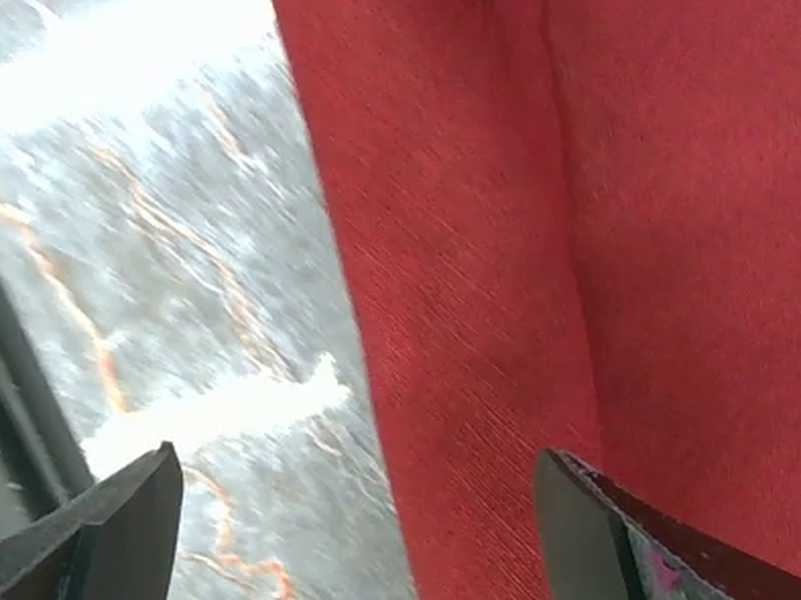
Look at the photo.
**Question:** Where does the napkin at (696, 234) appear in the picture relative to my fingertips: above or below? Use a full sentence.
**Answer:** The napkin at (696, 234) appears above the fingertips in the picture.

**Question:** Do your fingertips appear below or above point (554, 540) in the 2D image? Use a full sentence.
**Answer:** The fingertips appear above point (554, 540) in the 2D image.

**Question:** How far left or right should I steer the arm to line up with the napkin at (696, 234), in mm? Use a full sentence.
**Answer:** Relative to the jaws, the side-to-side position of the napkin at (696, 234) is 86 mm to the right.

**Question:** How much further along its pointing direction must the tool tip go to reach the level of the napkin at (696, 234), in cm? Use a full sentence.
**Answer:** Ignoring sideways offset, the napkin at (696, 234) is ahead of the fingertips along the gripper's axis by 7.2 cm.

